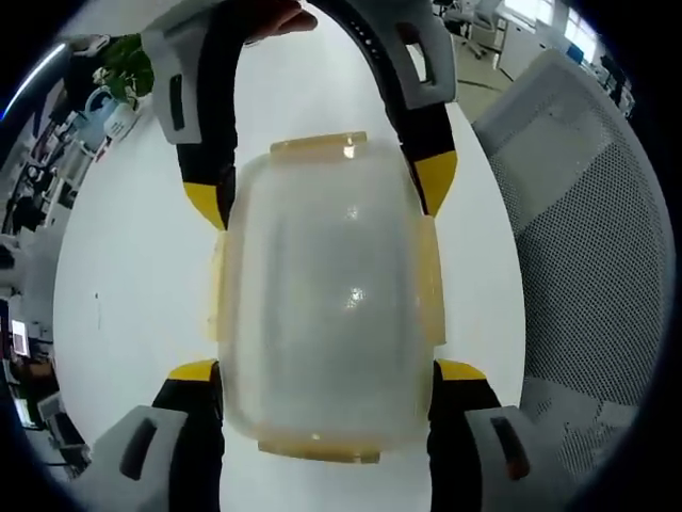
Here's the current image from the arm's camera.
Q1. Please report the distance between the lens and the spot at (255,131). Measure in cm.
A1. It's 23.9 centimetres away.

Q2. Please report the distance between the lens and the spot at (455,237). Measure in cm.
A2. It's 17.0 centimetres away.

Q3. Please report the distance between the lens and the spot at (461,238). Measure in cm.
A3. It's 16.9 centimetres away.

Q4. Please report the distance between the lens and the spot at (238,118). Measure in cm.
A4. It's 25.6 centimetres away.

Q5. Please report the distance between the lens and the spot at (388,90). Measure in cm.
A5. It's 6.3 centimetres away.

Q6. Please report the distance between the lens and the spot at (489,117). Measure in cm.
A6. It's 18.0 centimetres away.

